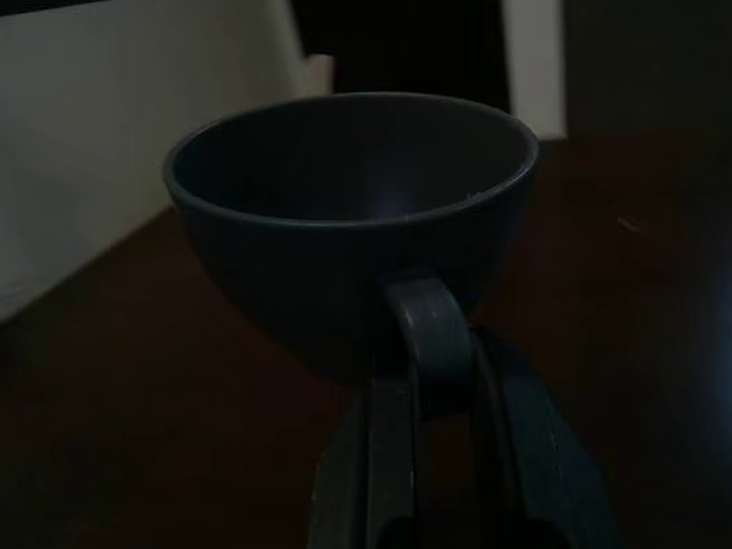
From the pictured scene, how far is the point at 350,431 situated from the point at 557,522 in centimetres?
3.0

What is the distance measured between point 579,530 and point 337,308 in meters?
0.062

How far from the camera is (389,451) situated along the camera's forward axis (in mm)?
75

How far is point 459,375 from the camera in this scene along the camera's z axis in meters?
0.095

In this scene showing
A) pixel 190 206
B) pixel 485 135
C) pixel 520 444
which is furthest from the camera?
pixel 485 135

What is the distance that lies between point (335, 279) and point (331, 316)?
0.011m

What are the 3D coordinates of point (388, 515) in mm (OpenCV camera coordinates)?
(3, 29, 66)

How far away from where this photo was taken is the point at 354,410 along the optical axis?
86 mm

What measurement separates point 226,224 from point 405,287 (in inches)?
1.49

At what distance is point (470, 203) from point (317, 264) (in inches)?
1.29

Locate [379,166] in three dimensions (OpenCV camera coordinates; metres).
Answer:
(0.005, -0.037, 0.188)

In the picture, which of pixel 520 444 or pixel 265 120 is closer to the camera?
pixel 520 444

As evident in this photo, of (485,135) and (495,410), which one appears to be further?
(485,135)

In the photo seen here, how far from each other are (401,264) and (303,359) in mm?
42

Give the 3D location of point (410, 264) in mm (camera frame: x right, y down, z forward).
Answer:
(9, -2, 108)

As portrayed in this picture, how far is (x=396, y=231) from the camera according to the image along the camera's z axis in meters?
0.104

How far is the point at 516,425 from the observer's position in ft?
0.255

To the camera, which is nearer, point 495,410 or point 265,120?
point 495,410

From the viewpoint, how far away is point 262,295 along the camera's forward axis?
11.8cm

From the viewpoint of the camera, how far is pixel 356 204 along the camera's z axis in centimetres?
19.3

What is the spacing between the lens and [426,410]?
0.098 m

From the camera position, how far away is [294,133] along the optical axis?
7.04 inches

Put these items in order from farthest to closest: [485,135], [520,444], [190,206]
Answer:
[485,135]
[190,206]
[520,444]
